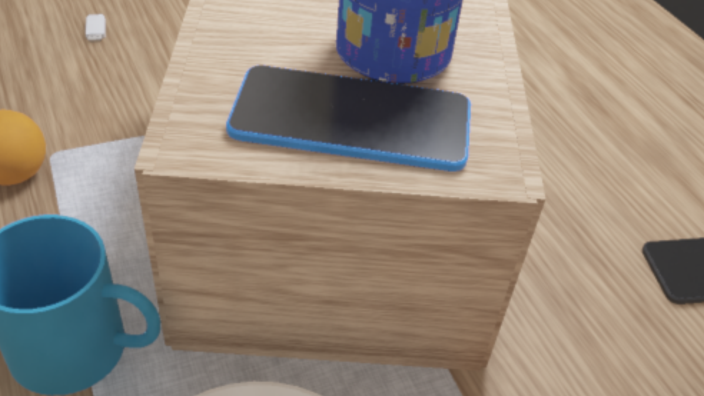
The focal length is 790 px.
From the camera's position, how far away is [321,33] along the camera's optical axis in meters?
0.594

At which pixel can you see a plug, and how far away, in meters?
[95,27], 0.890 meters

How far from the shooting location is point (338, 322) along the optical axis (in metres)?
0.574

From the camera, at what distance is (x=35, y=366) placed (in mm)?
545

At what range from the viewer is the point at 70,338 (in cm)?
53.2

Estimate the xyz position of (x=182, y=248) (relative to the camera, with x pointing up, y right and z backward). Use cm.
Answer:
(-3.3, -11.3, -52.1)

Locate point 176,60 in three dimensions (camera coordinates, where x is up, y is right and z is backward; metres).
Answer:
(0.097, -0.124, -0.556)

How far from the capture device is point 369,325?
57.5cm

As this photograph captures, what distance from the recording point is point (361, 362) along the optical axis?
0.610 metres

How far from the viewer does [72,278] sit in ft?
1.995

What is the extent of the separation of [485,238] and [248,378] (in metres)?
0.217

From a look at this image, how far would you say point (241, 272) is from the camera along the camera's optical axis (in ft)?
1.761
